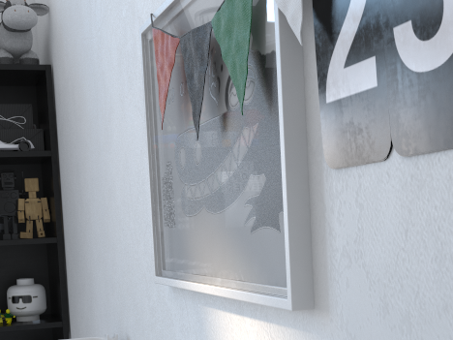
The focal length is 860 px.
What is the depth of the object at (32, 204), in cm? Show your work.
Endpoints: (32, 177), (39, 237)
Real size ≈ 22.2 cm
Apparent size = √((39 - 32)² + (237 - 177)²) = 60 px
Distance from the camera = focal length · real size / apparent size = 860 · 22.2 / 60 = 318.2 cm
